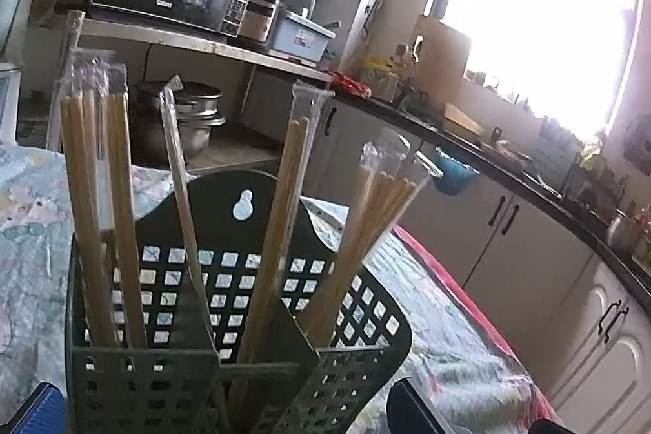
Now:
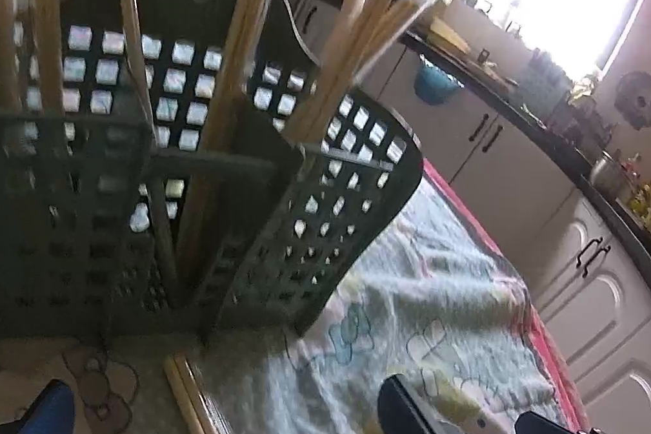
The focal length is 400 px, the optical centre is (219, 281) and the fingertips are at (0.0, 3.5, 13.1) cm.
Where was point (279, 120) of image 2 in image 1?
[304, 298]
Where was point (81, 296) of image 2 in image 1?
out of view
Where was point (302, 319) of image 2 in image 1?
out of view
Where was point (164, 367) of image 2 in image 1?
out of view
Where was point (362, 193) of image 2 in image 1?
[365, 366]
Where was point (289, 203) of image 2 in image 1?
[310, 382]
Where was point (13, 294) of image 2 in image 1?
out of view
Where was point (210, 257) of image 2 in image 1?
[254, 418]
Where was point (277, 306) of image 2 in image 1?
out of view
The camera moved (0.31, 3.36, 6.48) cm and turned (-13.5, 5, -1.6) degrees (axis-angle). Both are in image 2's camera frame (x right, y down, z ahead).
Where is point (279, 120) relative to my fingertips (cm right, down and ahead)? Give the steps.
Match in image 1: (304, 298)
Lens distortion: too large to triangulate
Depth ≈ 18.9 cm
Right of the camera ≈ 3.0 cm
Down from the camera ≈ -8.1 cm
From the fingertips = (right, down, depth) − fingertips = (3.0, -8.1, 18.9) − (0.0, 3.5, 13.1) = (3.0, -11.6, 5.8) cm
Would the fingertips close on that exact spot? no
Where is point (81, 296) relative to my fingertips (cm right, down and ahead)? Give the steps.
Match in image 1: out of view, so can't triangulate
Depth ≈ 14.8 cm
Right of the camera ≈ -5.3 cm
Down from the camera ≈ 0.6 cm
From the fingertips = (right, down, depth) − fingertips = (-5.3, 0.6, 14.8) − (0.0, 3.5, 13.1) = (-5.3, -2.9, 1.7) cm
Would the fingertips close on that exact spot? no
